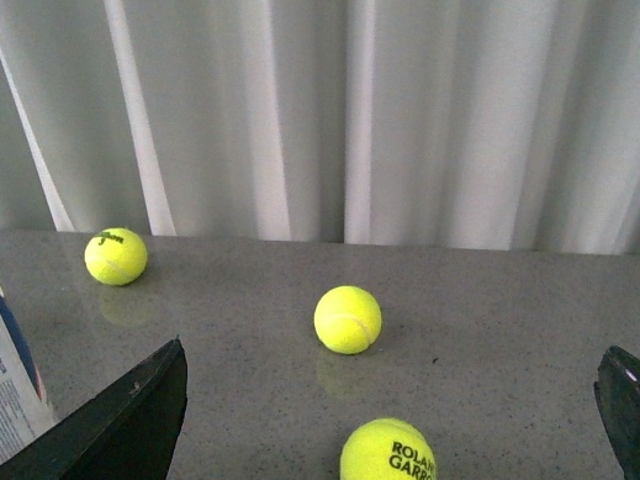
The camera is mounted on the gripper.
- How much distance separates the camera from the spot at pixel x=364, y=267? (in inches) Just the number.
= 25.7
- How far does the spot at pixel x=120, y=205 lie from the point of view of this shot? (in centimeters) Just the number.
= 73.5
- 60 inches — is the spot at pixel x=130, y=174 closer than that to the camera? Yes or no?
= yes
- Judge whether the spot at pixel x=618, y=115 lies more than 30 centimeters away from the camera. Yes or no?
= yes
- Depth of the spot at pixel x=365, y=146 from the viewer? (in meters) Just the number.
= 0.625
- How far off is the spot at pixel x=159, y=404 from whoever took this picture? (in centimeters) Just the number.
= 8.8
